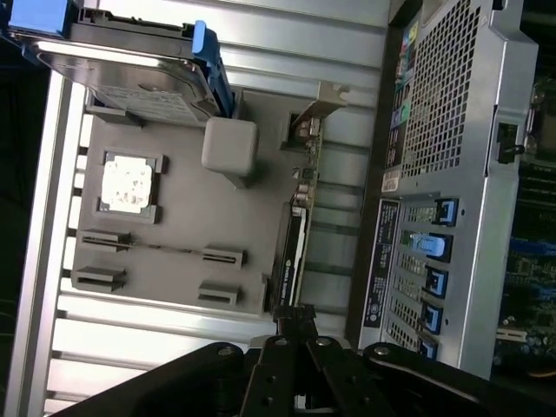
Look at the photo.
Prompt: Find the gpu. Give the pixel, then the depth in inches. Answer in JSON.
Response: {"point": [291, 251], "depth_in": 10.0}

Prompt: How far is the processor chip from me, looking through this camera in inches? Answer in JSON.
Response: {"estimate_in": 12.2}

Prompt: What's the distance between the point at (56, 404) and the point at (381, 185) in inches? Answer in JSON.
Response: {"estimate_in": 15.0}

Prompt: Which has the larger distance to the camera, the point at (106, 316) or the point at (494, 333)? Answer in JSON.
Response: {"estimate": "point at (106, 316)"}

